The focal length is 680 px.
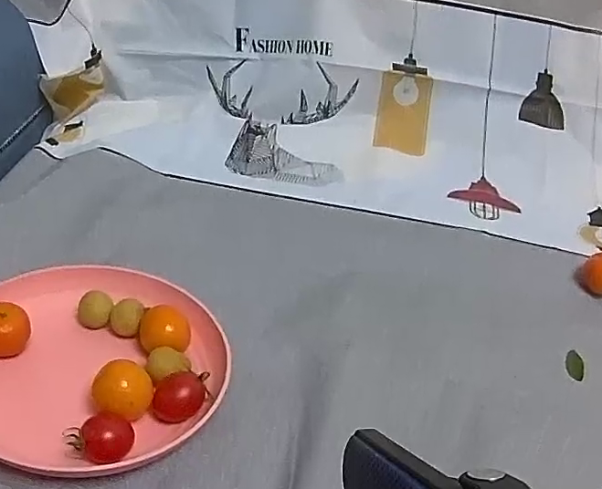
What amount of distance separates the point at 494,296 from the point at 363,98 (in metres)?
0.31

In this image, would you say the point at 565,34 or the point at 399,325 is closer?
the point at 399,325

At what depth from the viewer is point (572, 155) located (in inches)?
29.99

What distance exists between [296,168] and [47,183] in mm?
258

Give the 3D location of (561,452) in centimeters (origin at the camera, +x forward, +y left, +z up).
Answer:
(43.6, -18.7, -13.7)

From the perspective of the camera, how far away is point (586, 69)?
0.76 metres

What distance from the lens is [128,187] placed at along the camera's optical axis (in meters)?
0.66

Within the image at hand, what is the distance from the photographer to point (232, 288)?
55.4 cm

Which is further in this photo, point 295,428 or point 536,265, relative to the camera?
point 536,265

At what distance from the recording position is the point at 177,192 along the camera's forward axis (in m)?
0.67

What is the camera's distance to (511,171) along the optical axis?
749mm

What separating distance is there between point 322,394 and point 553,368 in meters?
0.19

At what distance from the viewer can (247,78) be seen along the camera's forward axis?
0.80 m

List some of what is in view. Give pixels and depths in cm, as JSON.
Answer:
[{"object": "green leaf", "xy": [574, 364], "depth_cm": 51.6}, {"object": "pink plate", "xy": [10, 419], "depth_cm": 39.8}]

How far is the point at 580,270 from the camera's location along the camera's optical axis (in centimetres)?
62.0

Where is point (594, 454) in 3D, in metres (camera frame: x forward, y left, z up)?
(0.437, -0.214, -0.141)

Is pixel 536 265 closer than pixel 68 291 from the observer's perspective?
No

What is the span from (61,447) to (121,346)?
0.10 metres
